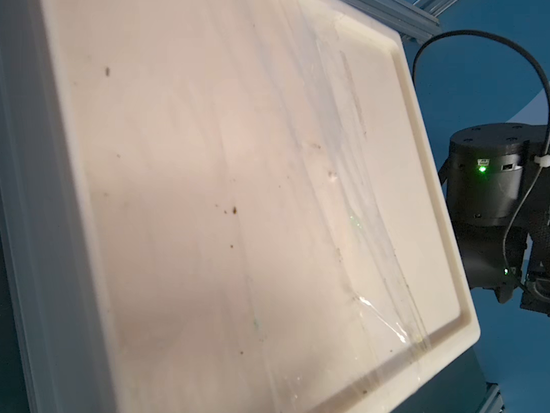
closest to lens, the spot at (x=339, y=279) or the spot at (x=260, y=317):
spot at (x=260, y=317)
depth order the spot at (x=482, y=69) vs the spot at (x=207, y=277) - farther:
spot at (x=482, y=69)
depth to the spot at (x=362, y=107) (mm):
170
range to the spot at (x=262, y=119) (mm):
124
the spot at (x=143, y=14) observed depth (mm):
104
